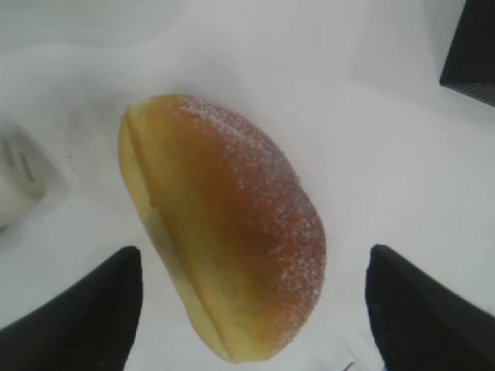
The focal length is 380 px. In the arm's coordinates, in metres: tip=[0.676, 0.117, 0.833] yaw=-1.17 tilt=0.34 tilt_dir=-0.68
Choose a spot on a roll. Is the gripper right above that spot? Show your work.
Roll: at (224, 231)
Going straight down, the gripper lands at: (251, 267)
Offset right in the image ≈ -0.008 m
Offset up in the image ≈ 0.013 m
Image right, in the arm's axes = (cos(yaw), sin(yaw)) = (cos(-1.17), sin(-1.17)) = (0.390, -0.921)
Image up, in the arm's axes = (-sin(yaw), cos(yaw)) = (0.921, 0.390)
Move = offset right × image right + offset up × image up = -0.008 × (0.390, -0.921) + 0.013 × (0.921, 0.390) = (0.009, 0.012) m
Goal = tip + move = (0.676, 0.117) + (0.009, 0.012) = (0.685, 0.129) m
Length of the move = √(0.009² + 0.012²) = 0.015 m
Lined up (within 0.02 m)? 0.015 < 0.02, so yes
